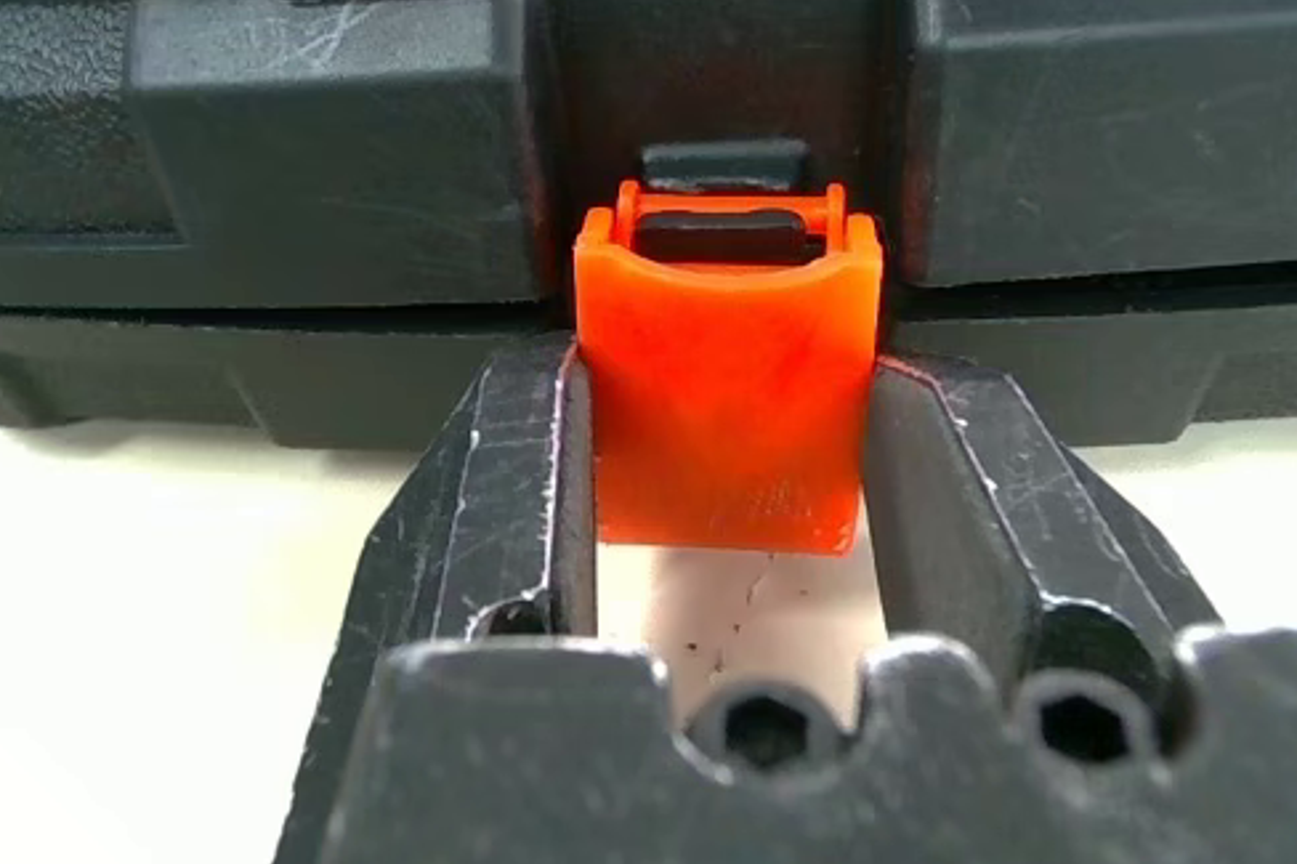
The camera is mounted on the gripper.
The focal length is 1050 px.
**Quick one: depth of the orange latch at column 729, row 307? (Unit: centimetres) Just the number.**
9.2

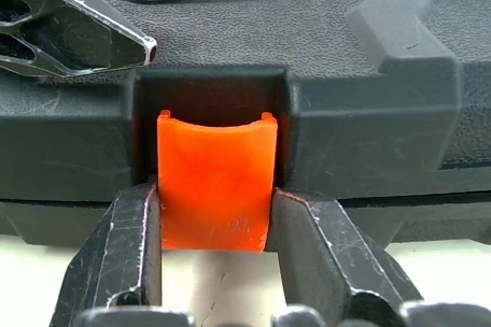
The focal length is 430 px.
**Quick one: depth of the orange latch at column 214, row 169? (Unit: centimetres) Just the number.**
10.0

